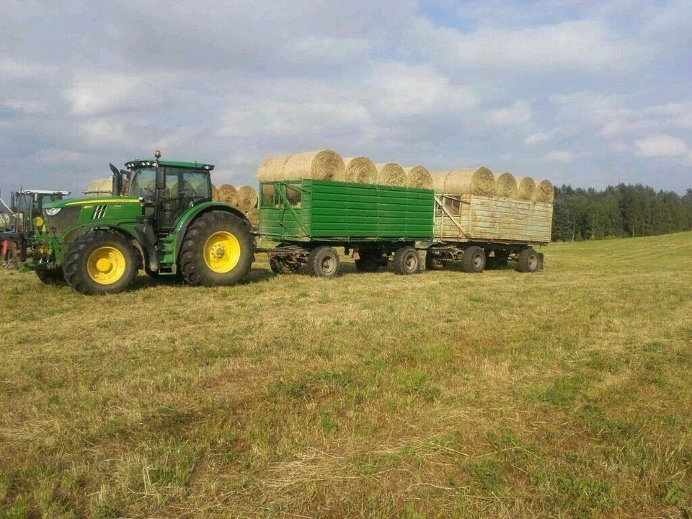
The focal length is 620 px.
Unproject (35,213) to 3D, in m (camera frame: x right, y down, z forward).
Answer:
(-5.35, -0.80, 10.63)

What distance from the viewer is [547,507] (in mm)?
3150

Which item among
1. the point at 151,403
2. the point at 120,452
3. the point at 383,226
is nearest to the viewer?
the point at 120,452

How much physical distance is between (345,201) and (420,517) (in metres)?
10.9

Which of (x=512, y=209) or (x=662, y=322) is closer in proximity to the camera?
(x=662, y=322)

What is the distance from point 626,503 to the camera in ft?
10.6

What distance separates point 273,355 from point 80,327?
9.32 feet

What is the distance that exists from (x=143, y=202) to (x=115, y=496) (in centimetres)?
805

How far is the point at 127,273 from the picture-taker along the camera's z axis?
9945 millimetres

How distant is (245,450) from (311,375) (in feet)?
5.33

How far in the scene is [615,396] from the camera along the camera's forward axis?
492 centimetres

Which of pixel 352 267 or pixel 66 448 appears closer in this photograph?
pixel 66 448

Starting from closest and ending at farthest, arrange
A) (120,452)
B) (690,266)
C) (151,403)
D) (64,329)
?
1. (120,452)
2. (151,403)
3. (64,329)
4. (690,266)

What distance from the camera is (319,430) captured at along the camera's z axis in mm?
4062

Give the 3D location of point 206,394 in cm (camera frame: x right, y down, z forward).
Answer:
(-108, 105, 480)

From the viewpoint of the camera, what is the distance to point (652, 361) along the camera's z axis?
608 cm

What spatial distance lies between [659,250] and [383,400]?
31.0 metres

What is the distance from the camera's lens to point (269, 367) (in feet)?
18.5

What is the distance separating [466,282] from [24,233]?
355 inches

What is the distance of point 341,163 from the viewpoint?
1437cm

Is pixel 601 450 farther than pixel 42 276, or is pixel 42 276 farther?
pixel 42 276

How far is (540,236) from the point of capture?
60.2ft

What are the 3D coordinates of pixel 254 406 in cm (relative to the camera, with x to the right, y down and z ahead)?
(-68, 109, 455)
